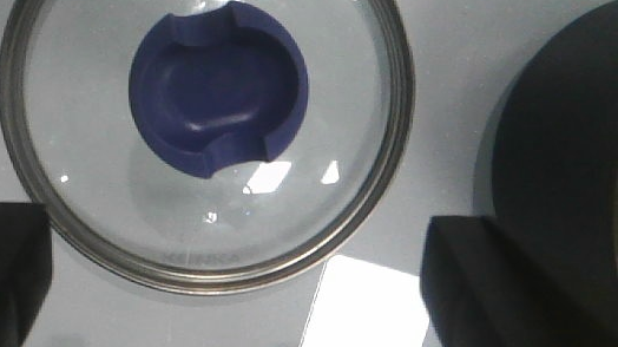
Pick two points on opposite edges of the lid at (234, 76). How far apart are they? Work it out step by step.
Actual span ≈ 17.5 cm
Endpoints: (9, 152), (400, 22)
Span in the image = √((400 - 9)² + (152 - 22)²) = 412 px
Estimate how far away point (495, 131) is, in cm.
26.7
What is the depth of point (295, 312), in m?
0.260
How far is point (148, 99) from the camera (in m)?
0.198
